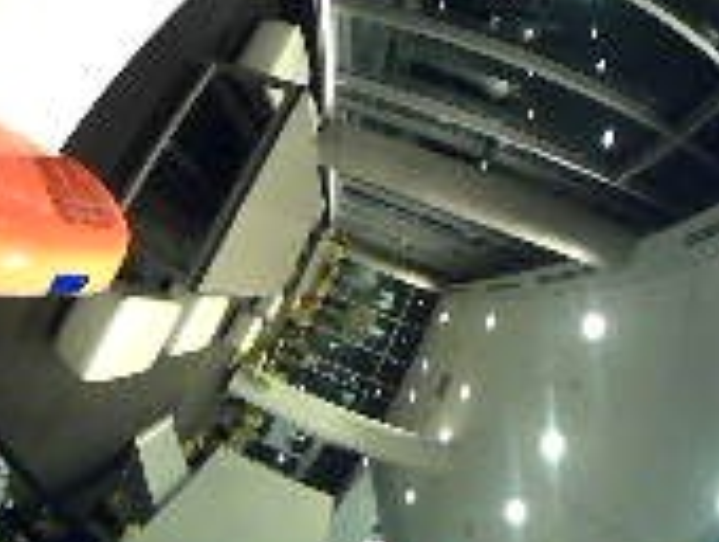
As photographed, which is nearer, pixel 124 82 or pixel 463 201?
pixel 124 82

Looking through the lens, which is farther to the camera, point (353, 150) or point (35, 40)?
point (353, 150)

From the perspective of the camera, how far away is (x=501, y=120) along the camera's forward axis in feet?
9.43

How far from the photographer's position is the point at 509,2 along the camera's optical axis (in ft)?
7.67

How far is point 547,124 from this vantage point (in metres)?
3.53

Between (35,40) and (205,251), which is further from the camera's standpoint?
(205,251)

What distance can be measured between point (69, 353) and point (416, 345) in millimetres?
8374

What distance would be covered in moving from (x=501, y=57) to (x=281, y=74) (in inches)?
67.26

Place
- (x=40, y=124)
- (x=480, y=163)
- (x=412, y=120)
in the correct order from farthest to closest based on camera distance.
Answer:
(x=480, y=163) → (x=412, y=120) → (x=40, y=124)

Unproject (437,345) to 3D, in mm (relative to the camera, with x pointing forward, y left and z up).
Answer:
(7991, -1849, -1798)

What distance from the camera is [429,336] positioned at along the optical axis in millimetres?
8591

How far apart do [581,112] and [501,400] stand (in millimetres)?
4139

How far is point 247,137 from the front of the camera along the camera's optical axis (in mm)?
2138

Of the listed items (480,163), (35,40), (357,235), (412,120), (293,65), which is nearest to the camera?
(35,40)

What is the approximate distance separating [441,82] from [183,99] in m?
3.50

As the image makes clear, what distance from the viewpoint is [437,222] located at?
5.93 meters

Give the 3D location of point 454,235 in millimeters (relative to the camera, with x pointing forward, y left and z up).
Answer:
(6007, -1754, 587)

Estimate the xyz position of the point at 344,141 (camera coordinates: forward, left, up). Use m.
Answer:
(3.502, 0.138, 1.456)

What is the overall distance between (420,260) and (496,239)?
2.73 metres

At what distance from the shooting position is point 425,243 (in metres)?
6.81

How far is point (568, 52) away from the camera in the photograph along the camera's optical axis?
103.87 inches

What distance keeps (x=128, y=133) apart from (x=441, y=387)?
7050mm

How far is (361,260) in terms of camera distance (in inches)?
321.67
